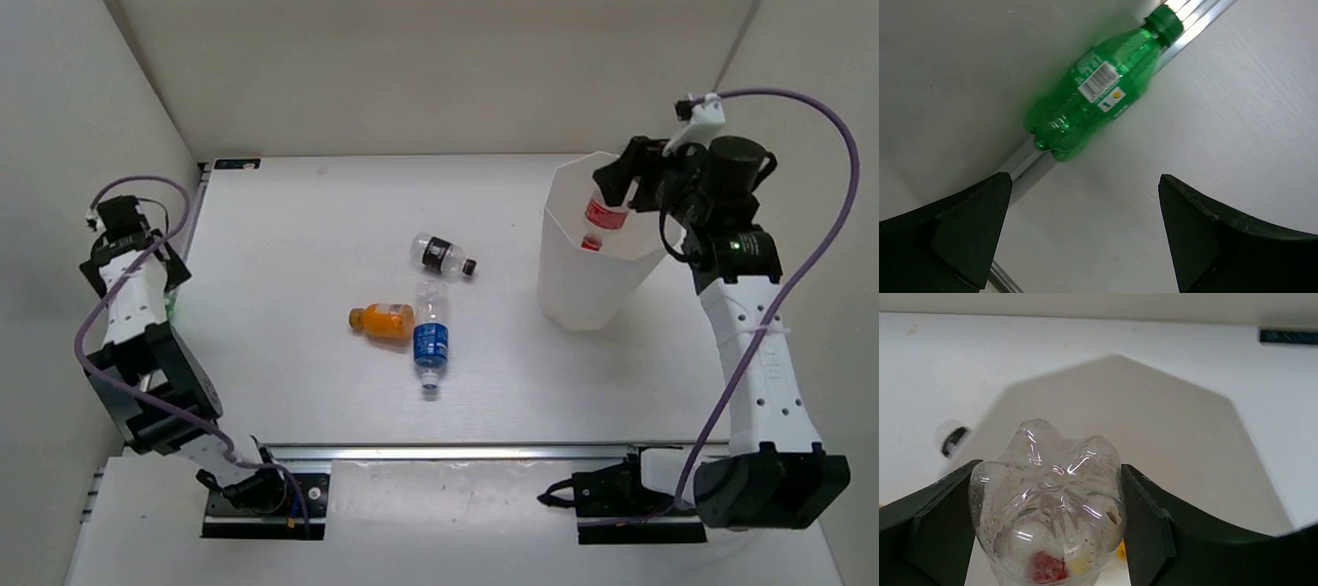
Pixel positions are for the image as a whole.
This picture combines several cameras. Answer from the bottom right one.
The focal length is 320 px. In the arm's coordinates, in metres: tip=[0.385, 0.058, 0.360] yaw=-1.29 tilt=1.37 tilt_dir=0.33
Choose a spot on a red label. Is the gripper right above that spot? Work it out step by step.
Red label: at (1047, 568)
Where the gripper would land: (1051, 471)
Error right in the image ≈ 0.004 m
Error up in the image ≈ -0.044 m
Image right, in the arm's axes = (cos(yaw), sin(yaw)) = (cos(-1.29), sin(-1.29)) = (0.277, -0.961)
Image up, in the arm's axes = (-sin(yaw), cos(yaw)) = (0.961, 0.277)
Move = error right × image right + error up × image up = 0.004 × (0.277, -0.961) + (-0.044) × (0.961, 0.277) = (-0.041, -0.016) m
New position = tip + move = (0.385, 0.058) + (-0.041, -0.016) = (0.344, 0.042) m
Length of the move = √((-0.041)² + (-0.016)²) = 0.044 m
Lined up (within 0.02 m)? 0.044 ≥ 0.02, so no
